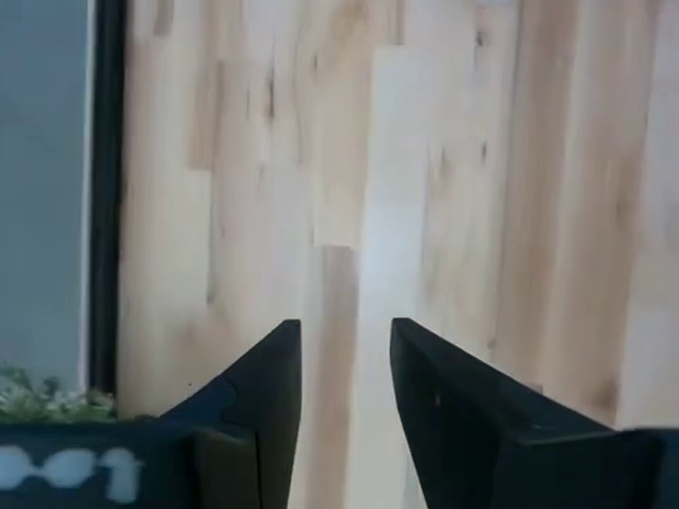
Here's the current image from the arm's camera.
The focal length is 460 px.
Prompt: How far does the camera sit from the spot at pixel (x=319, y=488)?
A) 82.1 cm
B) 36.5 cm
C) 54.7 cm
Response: B

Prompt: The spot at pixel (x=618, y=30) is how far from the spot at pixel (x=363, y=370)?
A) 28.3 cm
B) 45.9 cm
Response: A

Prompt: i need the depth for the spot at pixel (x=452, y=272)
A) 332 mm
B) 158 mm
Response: A

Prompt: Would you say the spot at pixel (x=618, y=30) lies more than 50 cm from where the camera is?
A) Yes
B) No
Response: B

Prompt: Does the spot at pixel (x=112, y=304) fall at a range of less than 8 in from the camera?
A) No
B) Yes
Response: A

